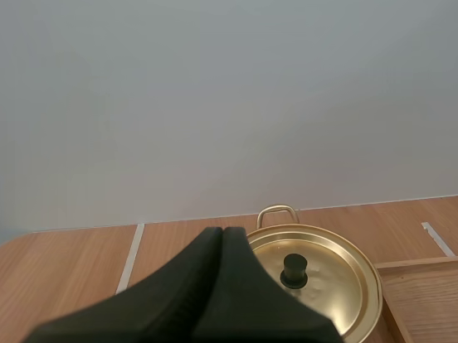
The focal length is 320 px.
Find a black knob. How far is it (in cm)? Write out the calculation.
Location: (294, 278)
Opposite edges: (294, 253), (294, 288)
Span in pixels = 288 - 253 = 35 px
Physical span: about 3.4 cm
Distance = focal length * physical span / span in pixels = 320 * 3.4 / 35 = 31.1 cm
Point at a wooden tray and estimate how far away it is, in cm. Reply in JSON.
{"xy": [453, 306], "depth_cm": 36.6}
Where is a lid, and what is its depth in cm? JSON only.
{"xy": [314, 263], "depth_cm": 34.4}
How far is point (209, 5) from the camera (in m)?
0.366
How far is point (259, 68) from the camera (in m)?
0.410
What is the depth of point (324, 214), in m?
0.533
